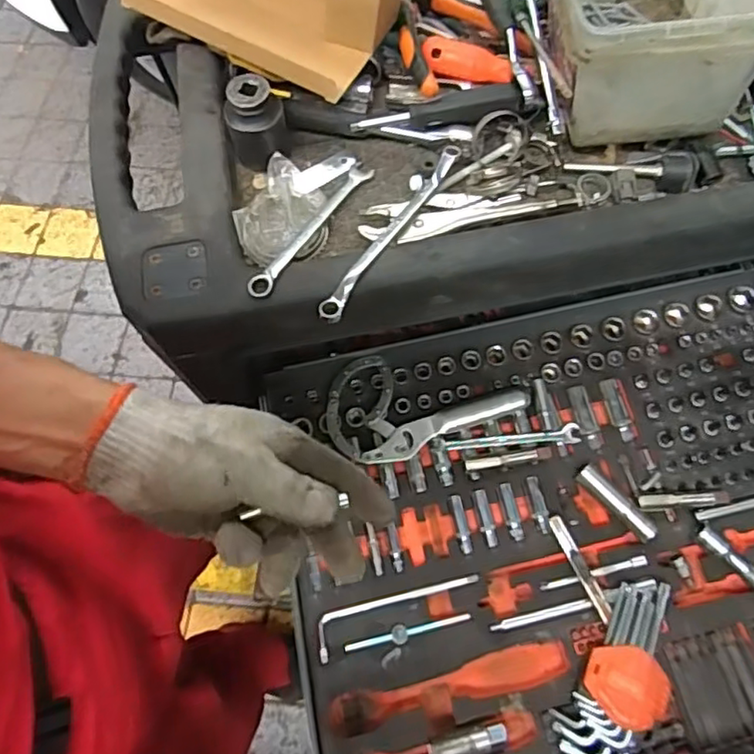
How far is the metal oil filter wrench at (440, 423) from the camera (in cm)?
60.6
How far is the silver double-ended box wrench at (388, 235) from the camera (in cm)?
50.5
